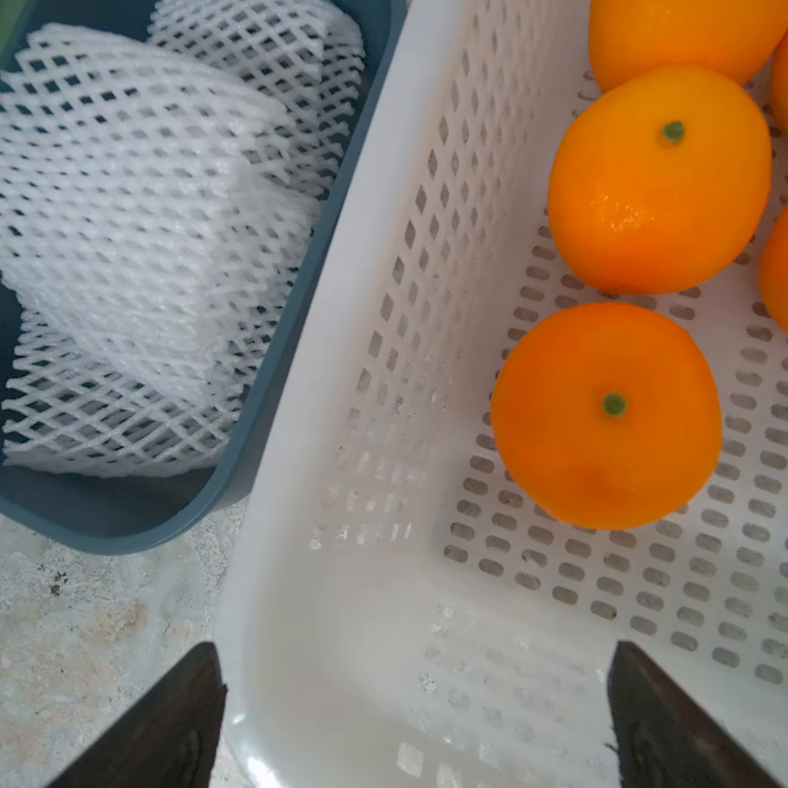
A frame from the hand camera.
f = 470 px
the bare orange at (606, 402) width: 0.071 m
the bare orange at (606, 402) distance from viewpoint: 0.143 m
